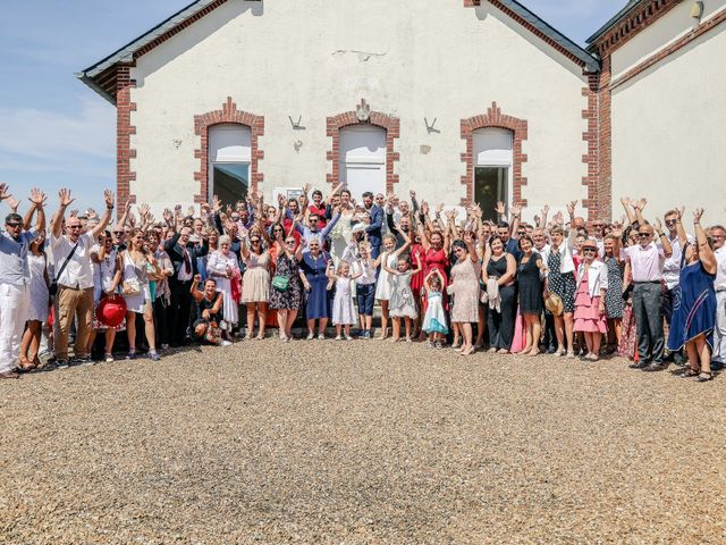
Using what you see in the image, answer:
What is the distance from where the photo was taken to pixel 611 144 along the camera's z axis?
1456cm

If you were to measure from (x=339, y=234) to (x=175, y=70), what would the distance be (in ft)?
19.2

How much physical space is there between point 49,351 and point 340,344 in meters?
4.12

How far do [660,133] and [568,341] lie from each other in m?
5.68

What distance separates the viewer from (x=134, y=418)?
6262mm

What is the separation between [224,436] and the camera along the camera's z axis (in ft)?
18.7

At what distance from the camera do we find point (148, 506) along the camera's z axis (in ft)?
14.0

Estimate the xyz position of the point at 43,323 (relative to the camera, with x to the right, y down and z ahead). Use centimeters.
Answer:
(-425, 67, 899)

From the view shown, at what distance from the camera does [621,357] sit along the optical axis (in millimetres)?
9422

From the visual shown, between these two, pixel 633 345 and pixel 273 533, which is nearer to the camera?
pixel 273 533

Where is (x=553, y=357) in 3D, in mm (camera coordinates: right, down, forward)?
(2620, 1165, 9320)

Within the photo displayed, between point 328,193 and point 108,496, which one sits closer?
point 108,496

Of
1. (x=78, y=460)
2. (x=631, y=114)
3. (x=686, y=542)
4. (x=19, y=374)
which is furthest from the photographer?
(x=631, y=114)

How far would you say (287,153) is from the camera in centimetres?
1484

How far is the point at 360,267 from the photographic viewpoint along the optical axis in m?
10.8

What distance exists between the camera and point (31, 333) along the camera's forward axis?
338 inches

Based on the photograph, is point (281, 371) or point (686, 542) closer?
point (686, 542)

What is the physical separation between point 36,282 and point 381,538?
21.0 ft

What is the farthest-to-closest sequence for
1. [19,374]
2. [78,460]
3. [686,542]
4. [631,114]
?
1. [631,114]
2. [19,374]
3. [78,460]
4. [686,542]

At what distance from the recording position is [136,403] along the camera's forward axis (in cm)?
679

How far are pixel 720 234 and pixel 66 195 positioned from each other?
8.13 m

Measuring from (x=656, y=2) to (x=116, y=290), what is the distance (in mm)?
10722

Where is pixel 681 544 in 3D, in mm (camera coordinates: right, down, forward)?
(1785, 1524, 3793)
